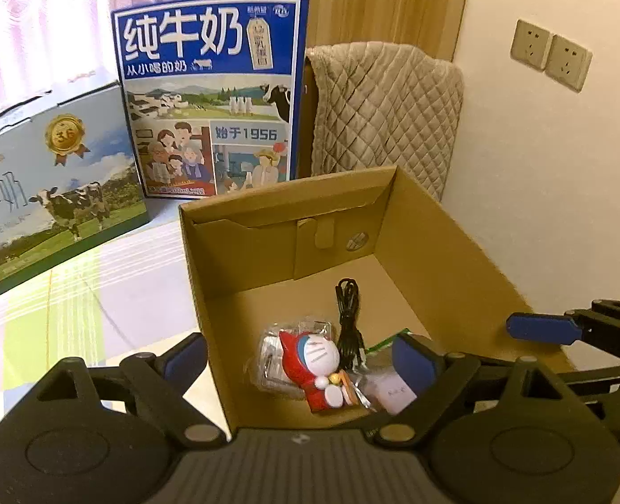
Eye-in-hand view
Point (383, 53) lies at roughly 485mm from the camera.
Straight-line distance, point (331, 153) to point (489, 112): 384mm.
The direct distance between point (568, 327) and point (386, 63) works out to 504mm.
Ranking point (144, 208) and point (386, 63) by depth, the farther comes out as point (386, 63).
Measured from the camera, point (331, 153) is 547mm away.
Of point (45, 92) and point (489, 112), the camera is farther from point (489, 112).
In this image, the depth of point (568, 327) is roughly 155mm.
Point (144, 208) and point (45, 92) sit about 207mm from each other.
